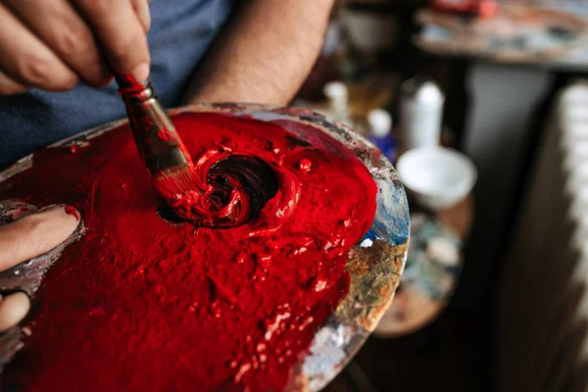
| the paintbrush width (cm) | 2 |
| depth of the brush bristles (cm) | 39 |
| lens-to-paintbrush distance (cm) | 38 |
